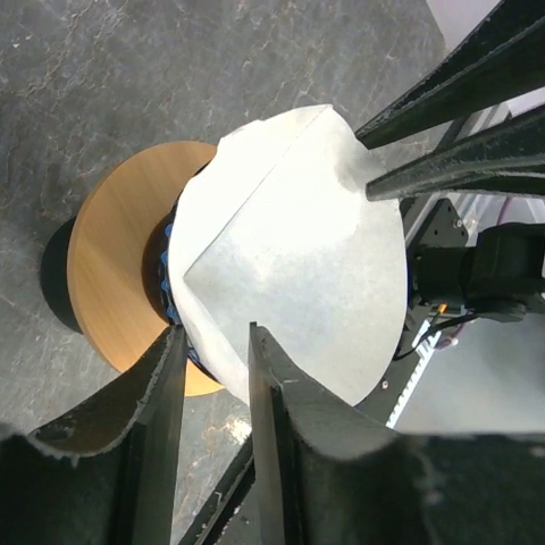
Distance the end effector must still advance to draw even with the filter at column 288, row 250? Answer in cm. Tell me briefly. Answer: 4.2cm from the fingertips.
hand lined up w/ the filter at column 288, row 250 to within 1.3cm? Return a boolean. Answer: false
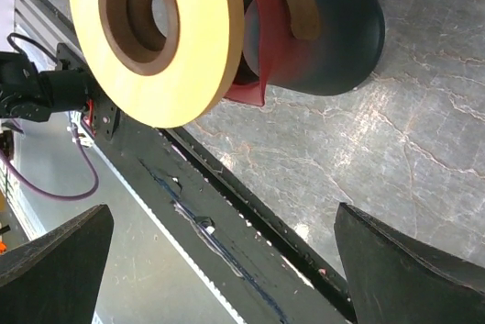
Distance the end effector must still advance to draw even with the vessel at column 326, row 28? Answer in cm. Tell me briefly. Answer: 14.3cm from the fingertips.
hand lined up w/ the vessel at column 326, row 28 to within 5cm? Return a boolean. Answer: false
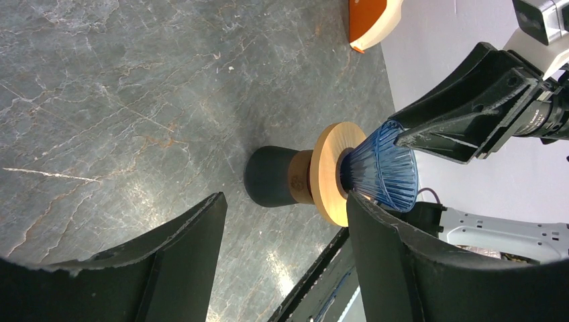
Distance the end effector must still advance to draw even with the dripper at column 384, row 168? Answer in cm. Tell me briefly. Answer: 8.7cm from the fingertips.
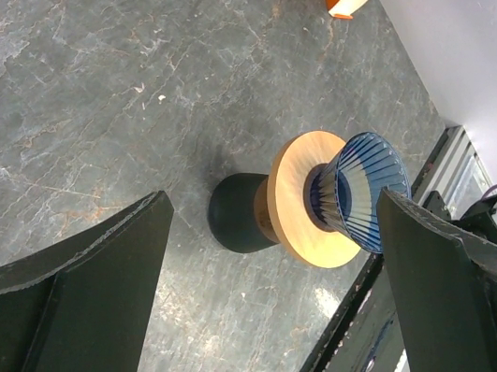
Distance the end effector must still advance to draw even with the dark vessel at column 235, row 213? Answer in cm. Tell me briefly. Answer: 13.0cm from the fingertips.
